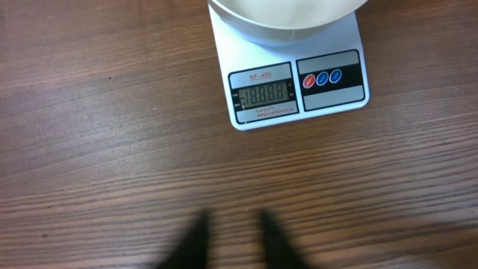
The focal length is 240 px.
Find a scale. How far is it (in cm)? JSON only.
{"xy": [299, 81], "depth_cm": 25.7}
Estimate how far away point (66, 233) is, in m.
0.274
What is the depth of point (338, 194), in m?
0.271
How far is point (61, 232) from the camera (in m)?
0.274
